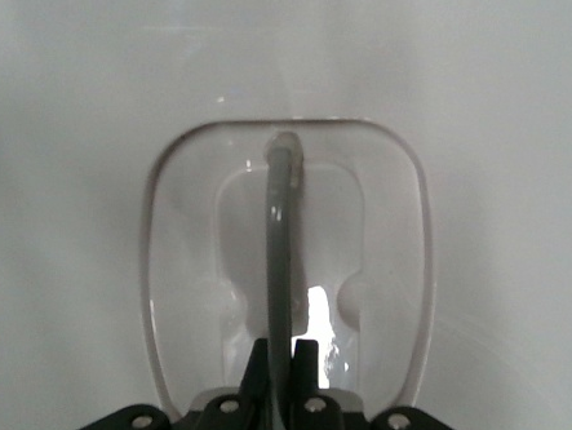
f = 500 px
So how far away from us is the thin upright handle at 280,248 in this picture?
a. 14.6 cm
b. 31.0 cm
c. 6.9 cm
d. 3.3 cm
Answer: a. 14.6 cm
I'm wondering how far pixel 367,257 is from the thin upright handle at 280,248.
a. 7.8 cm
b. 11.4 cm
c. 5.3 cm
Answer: c. 5.3 cm
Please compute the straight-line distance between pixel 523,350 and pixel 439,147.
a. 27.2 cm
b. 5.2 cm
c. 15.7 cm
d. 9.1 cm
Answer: d. 9.1 cm
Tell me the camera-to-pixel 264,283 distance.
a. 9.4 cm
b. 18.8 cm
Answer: b. 18.8 cm
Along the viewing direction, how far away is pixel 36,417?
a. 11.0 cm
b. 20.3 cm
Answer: b. 20.3 cm
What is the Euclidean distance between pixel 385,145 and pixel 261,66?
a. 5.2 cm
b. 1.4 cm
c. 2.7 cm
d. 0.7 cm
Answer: a. 5.2 cm
